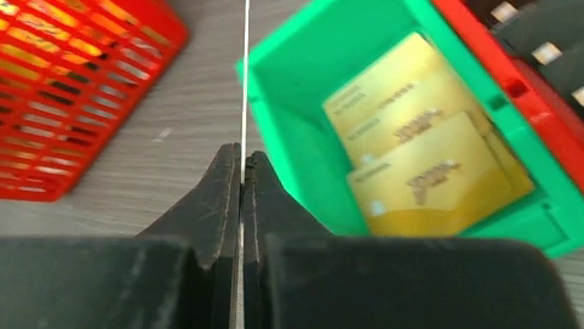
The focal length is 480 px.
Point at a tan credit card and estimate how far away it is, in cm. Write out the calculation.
Location: (441, 181)
Edge pixels: (367, 224), (492, 154)
Apparent size = √((492 - 367)² + (224 - 154)²) = 143 px
Actual size ≈ 8.4 cm
Depth = focal length · actual size / apparent size = 480 · 8.4 / 143 = 28.2 cm
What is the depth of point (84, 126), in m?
0.485
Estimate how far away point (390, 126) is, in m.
0.309
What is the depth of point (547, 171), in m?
0.195
